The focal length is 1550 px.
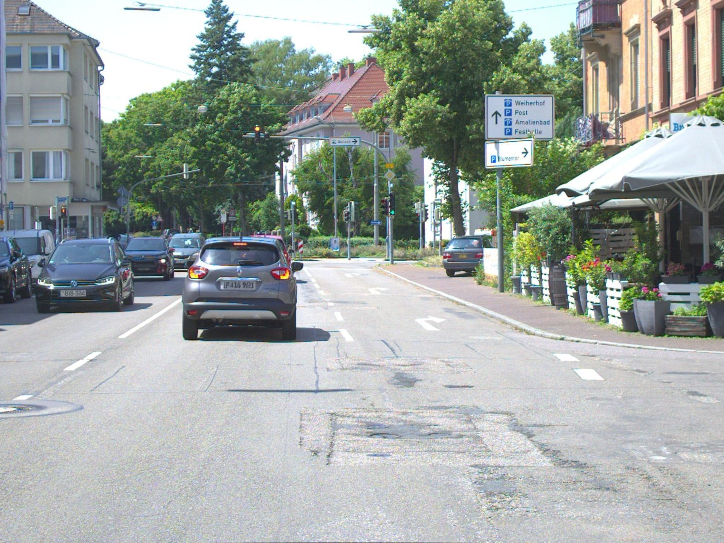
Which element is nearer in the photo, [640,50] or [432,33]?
[640,50]

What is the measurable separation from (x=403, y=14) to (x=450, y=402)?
54634mm

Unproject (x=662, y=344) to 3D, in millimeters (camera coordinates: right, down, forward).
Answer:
(4601, 1111, 23838)

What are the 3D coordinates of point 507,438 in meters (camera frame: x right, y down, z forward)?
(1.16, 1.33, 12.46)

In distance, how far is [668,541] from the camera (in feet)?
26.3

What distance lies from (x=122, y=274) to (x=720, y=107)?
43.1 feet

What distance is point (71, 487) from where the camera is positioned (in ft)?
31.2

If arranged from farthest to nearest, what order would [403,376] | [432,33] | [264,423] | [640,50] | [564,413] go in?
1. [432,33]
2. [640,50]
3. [403,376]
4. [564,413]
5. [264,423]

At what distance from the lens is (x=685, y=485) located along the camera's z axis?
9.99 m

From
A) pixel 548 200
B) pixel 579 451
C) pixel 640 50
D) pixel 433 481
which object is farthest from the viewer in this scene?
pixel 640 50

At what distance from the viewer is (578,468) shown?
10902 mm

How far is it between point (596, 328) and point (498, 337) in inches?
107

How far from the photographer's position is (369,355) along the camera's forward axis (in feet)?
66.4

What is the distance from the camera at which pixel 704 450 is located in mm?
11835

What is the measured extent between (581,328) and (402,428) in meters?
14.6

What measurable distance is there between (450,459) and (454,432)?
1674 mm

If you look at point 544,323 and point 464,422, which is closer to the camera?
point 464,422

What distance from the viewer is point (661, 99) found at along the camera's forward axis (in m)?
40.8

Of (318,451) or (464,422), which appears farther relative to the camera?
(464,422)

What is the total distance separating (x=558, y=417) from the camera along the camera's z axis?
1371 centimetres

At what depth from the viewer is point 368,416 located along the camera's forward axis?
13.8 m

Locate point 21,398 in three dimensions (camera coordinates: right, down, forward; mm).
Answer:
(-3259, 1212, 14799)

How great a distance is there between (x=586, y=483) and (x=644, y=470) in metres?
0.85
